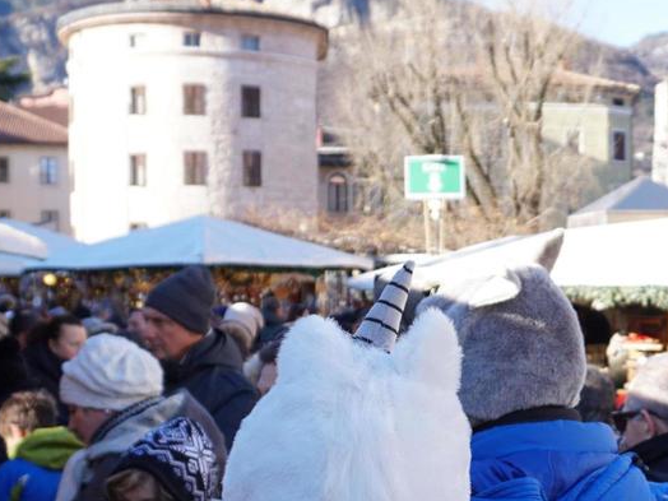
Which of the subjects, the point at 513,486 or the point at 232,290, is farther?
the point at 232,290

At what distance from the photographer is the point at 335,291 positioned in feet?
93.2

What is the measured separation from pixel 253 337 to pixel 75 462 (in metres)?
6.17

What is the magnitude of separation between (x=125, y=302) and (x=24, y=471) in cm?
2141

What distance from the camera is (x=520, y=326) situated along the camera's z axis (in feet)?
8.26

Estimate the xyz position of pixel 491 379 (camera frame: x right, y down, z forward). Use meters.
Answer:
(0.34, 0.28, 2.50)

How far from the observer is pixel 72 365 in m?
4.37

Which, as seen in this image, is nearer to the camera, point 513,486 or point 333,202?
point 513,486

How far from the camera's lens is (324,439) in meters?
1.41

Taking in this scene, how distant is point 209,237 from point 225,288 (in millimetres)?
10472

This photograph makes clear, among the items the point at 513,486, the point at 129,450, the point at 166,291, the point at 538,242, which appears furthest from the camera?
the point at 166,291

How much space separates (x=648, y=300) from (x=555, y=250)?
19.4 ft

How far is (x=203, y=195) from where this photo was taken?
5211cm

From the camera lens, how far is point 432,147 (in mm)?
37109

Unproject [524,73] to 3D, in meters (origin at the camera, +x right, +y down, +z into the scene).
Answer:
(5.77, -5.31, 35.38)

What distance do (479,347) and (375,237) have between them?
35.0 m

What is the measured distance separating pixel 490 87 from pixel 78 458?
33470 mm

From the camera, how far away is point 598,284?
9232 millimetres

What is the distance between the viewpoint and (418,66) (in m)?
37.0

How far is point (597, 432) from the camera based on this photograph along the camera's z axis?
252 centimetres

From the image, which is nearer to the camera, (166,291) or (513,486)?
(513,486)

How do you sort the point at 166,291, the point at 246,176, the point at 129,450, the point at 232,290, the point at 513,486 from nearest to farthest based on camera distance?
the point at 513,486 → the point at 129,450 → the point at 166,291 → the point at 232,290 → the point at 246,176

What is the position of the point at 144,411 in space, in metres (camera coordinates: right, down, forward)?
(-0.63, 0.55, 4.06)
